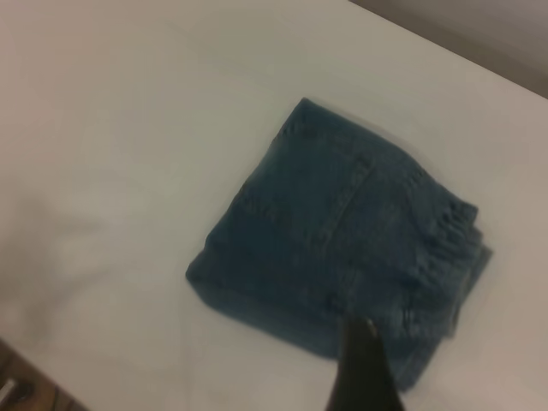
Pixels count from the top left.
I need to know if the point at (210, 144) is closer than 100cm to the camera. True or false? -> true
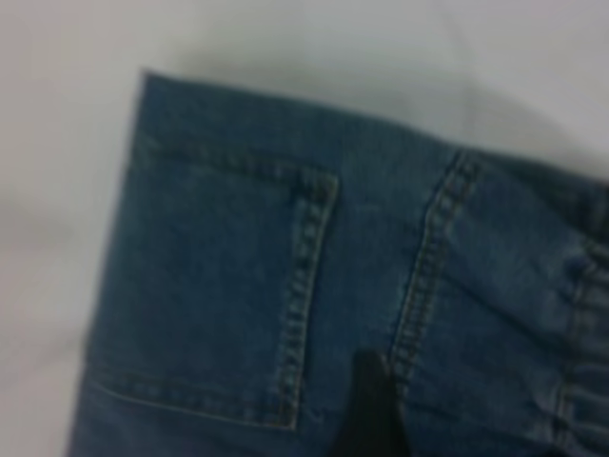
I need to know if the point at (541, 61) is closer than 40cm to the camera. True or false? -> true
